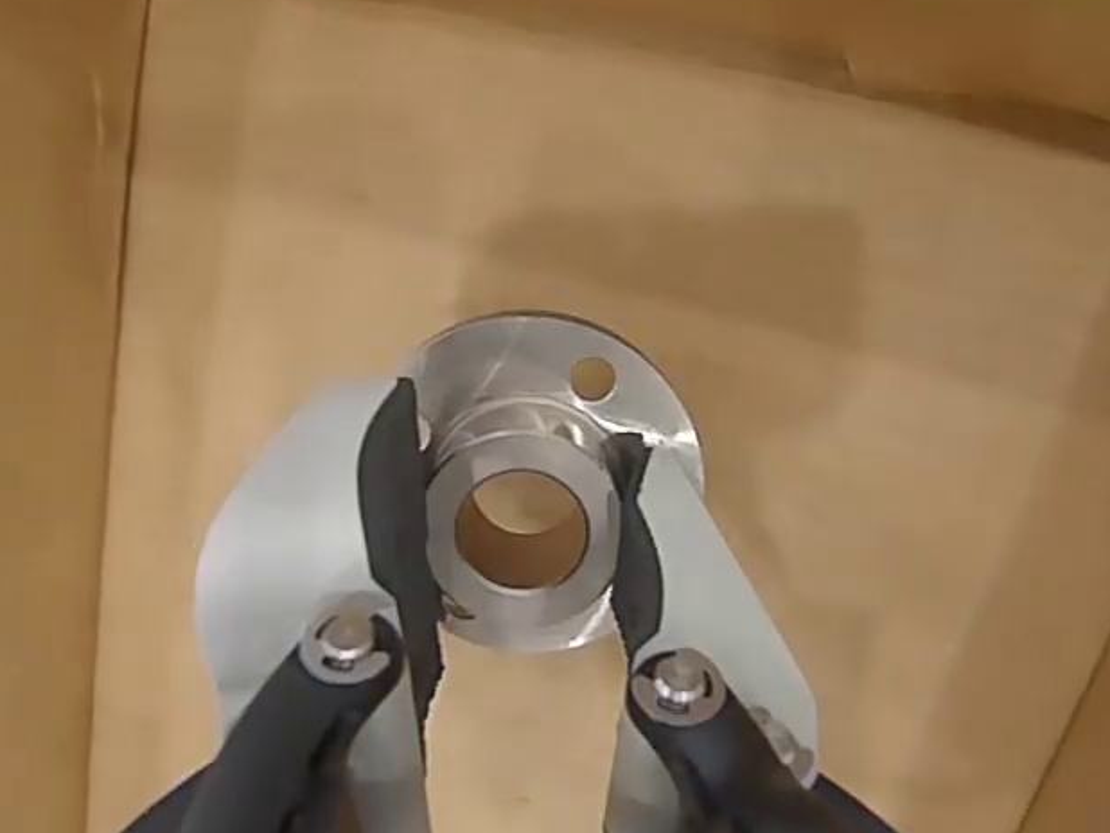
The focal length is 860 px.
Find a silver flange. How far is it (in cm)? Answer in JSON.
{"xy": [519, 399], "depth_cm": 12.7}
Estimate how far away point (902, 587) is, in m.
0.155
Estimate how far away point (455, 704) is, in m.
0.184
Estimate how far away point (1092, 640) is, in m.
0.149
